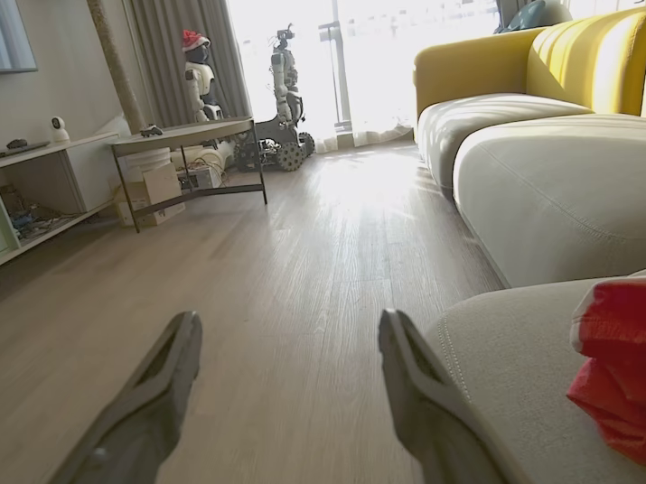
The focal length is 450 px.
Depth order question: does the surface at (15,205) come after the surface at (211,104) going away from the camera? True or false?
False
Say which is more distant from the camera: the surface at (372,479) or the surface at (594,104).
The surface at (594,104)
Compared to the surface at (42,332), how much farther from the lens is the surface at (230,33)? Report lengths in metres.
2.19 meters
